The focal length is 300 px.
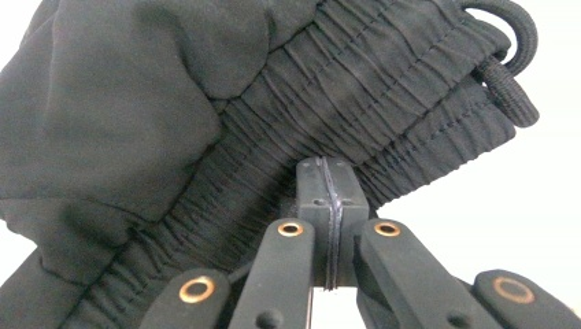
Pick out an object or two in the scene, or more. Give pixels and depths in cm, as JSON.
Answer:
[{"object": "black drawstring", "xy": [510, 62], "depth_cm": 9.6}]

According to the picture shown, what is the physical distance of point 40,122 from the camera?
9.0 cm

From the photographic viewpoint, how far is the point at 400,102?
95 mm

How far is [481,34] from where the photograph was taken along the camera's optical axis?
9.1 cm

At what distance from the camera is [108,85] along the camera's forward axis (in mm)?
87

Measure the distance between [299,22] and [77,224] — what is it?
0.09 meters

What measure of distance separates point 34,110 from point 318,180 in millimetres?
89

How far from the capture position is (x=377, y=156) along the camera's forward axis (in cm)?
10.4

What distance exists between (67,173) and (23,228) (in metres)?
0.02

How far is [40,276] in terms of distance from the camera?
9.2 centimetres

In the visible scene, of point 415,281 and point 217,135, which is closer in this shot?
point 415,281

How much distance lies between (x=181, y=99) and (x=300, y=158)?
0.141 ft

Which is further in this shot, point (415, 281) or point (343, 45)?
point (343, 45)

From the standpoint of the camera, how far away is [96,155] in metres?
0.09

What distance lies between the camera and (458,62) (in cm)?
9.2

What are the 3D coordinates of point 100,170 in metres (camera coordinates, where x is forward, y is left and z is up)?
(0.091, 0.058, -0.002)

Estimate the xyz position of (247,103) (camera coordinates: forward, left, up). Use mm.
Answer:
(100, 15, 21)

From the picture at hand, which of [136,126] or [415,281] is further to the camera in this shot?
[136,126]
